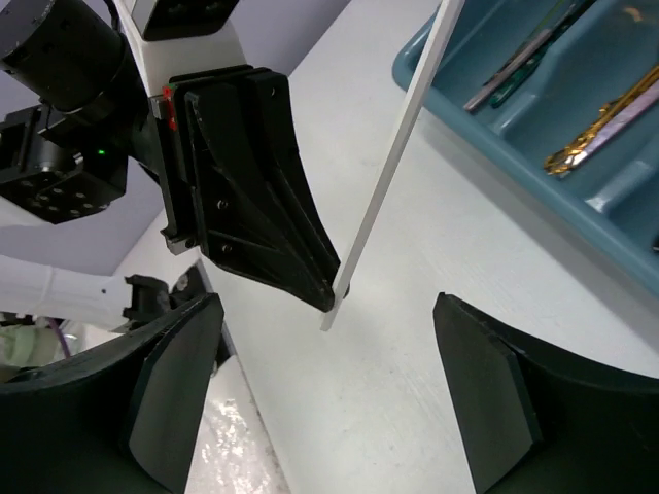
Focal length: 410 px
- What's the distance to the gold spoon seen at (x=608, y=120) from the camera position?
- 37.4 cm
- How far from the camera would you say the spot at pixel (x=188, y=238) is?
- 23.2 cm
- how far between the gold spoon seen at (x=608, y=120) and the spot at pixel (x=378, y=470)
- 41.4 cm
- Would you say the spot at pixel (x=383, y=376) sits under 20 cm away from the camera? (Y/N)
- N
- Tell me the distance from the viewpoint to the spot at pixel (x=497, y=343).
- 9.3 cm
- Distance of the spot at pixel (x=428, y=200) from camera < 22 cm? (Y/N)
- N
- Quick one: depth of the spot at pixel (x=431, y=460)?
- 39.8 cm
